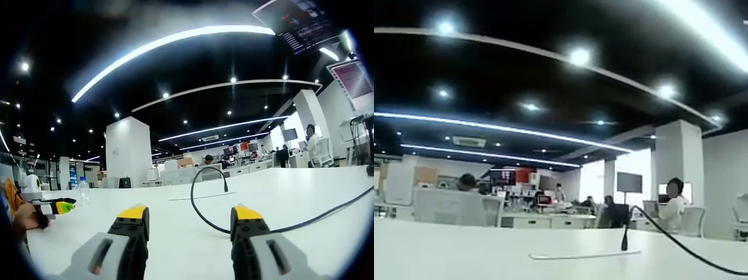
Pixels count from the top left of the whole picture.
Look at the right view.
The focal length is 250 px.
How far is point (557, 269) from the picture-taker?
1.345 ft

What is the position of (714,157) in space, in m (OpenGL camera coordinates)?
(3.616, -0.269, -5.015)

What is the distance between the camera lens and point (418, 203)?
96.6 cm

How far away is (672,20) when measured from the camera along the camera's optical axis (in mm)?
2410

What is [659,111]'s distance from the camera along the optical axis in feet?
15.013

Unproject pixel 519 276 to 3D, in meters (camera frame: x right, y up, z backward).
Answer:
(-0.068, -0.218, -0.353)

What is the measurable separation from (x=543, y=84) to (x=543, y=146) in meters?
2.237

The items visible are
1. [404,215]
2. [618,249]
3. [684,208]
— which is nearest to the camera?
[618,249]

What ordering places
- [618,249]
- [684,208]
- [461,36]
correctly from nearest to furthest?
[618,249] < [461,36] < [684,208]

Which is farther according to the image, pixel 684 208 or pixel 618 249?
pixel 684 208

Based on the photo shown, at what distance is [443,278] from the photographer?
0.956 feet

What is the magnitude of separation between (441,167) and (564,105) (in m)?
3.454

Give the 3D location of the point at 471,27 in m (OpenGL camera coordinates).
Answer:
(-1.102, 1.468, -2.766)

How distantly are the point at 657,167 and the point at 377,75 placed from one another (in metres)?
5.573

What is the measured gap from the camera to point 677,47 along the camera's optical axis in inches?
111.60

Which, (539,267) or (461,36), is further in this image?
(461,36)

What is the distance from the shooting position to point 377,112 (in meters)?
4.487

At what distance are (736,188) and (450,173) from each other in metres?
6.722

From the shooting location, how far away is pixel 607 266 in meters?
0.445

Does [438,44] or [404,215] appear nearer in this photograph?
[404,215]

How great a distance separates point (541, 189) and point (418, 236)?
205.75 inches

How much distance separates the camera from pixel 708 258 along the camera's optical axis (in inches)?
18.99

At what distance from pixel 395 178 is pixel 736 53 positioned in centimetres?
385.2
